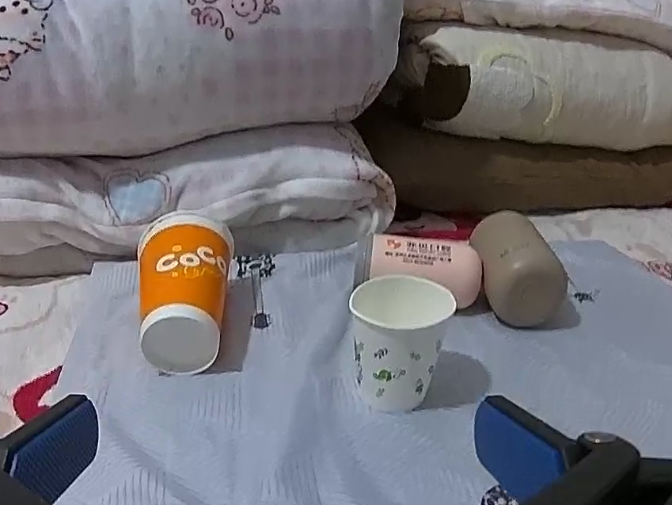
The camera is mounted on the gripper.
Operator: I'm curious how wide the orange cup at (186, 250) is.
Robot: 67 mm.
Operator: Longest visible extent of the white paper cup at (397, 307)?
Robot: 95 mm.
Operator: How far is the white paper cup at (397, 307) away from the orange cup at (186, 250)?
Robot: 176 mm.
